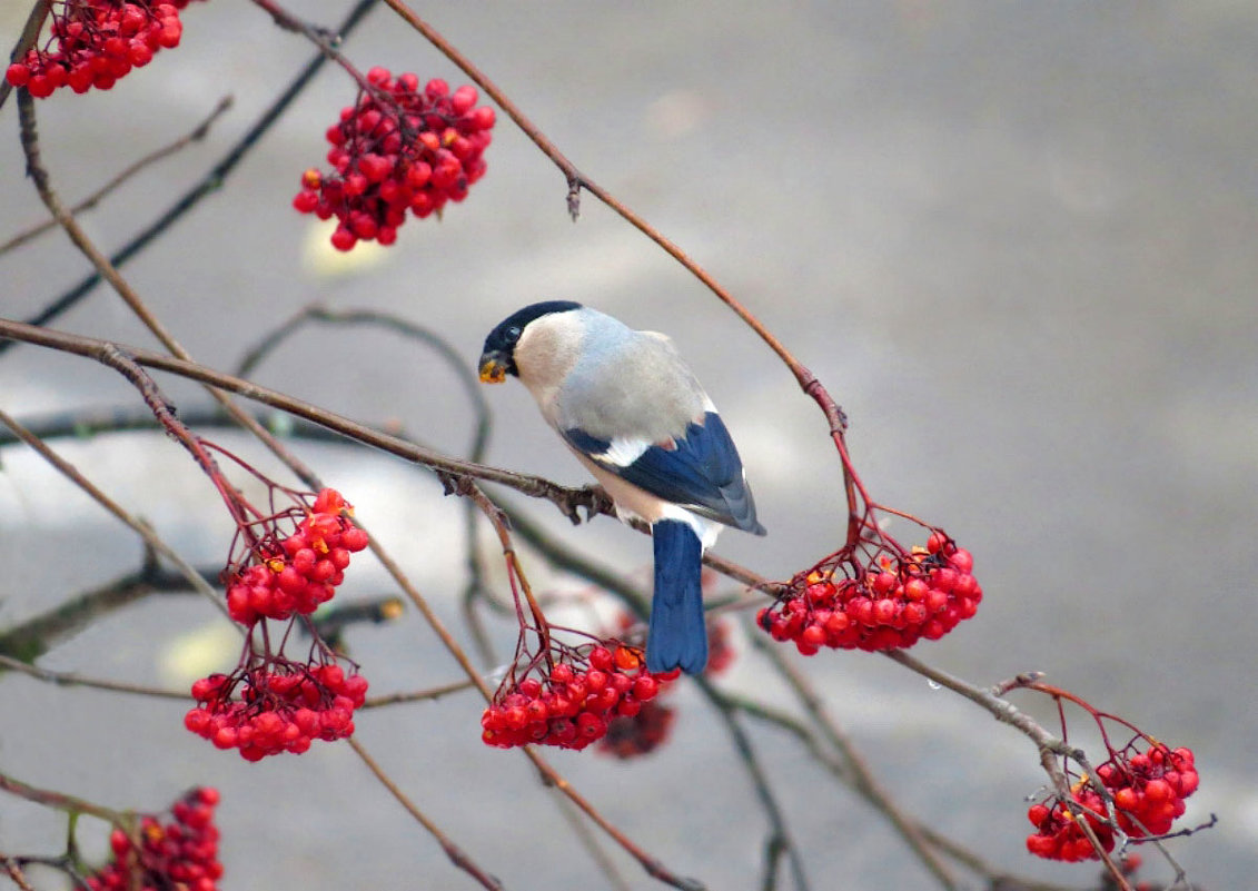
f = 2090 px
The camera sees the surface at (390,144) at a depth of 73.4 centimetres.
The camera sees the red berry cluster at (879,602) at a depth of 65.1 centimetres.
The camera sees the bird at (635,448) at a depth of 79.6 centimetres.
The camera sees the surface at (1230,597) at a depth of 109.2 centimetres.
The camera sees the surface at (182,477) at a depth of 106.3 centimetres.
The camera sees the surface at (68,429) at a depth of 93.7 centimetres.
